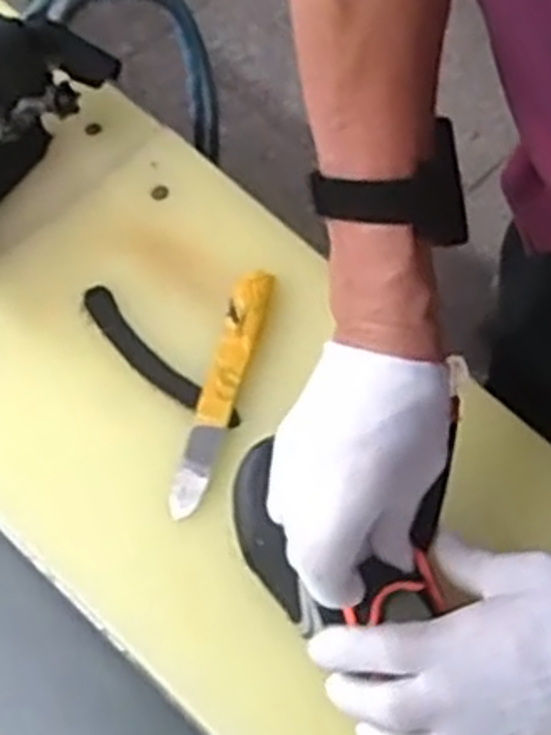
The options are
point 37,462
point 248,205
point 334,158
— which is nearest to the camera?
point 334,158

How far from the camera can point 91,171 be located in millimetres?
709

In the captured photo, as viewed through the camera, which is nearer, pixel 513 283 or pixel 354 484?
pixel 354 484

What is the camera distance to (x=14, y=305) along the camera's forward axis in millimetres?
666

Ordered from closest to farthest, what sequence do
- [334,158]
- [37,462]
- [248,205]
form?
[334,158] < [37,462] < [248,205]

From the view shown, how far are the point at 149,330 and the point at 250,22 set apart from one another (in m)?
1.213

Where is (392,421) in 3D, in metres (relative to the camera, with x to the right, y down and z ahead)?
(0.057, 0.026, 0.468)

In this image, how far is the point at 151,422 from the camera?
62.8 cm

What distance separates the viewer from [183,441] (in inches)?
24.41

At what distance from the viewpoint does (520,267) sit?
0.686 m

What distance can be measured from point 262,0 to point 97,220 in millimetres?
1194

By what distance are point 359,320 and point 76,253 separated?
0.266 metres

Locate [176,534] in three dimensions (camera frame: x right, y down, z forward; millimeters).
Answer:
(-56, 98, 595)

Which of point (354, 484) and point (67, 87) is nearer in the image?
point (354, 484)

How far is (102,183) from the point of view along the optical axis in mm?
705

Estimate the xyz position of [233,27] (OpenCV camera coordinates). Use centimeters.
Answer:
(-7.1, -60.6, 172.3)

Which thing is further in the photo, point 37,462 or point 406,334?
point 37,462

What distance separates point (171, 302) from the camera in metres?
0.674

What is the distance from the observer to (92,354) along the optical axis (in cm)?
65.4

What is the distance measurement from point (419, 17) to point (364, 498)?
0.726ft

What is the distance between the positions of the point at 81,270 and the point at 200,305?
3.25 inches

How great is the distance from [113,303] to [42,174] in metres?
0.112

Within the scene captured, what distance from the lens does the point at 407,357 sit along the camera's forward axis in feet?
1.560
